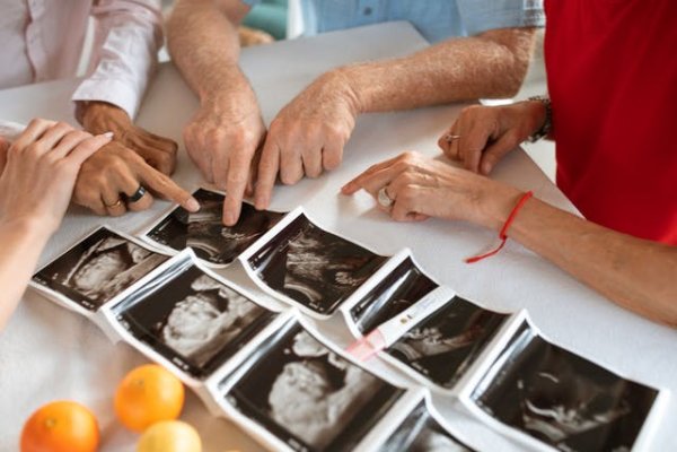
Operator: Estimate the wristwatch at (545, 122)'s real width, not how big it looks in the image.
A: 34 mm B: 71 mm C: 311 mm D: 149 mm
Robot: A
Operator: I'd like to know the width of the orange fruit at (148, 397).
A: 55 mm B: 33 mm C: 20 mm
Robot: A
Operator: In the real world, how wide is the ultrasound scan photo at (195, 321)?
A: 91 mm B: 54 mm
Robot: A
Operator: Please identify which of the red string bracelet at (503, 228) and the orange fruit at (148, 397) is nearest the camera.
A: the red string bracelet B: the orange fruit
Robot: B
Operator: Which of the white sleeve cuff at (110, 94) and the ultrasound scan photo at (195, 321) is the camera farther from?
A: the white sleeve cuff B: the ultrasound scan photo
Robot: A
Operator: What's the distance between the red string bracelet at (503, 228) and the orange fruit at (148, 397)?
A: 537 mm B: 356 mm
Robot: B
